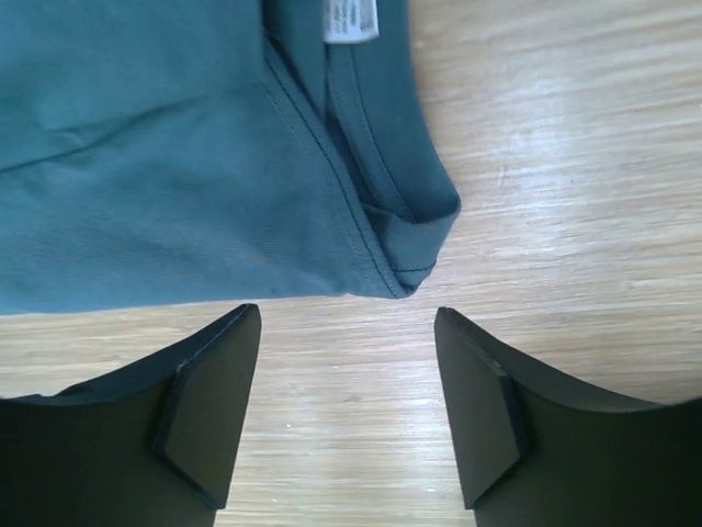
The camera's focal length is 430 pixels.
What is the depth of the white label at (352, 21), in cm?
15.1
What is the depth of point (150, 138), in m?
0.177
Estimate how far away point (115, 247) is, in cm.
20.5
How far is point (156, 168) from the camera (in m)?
0.184
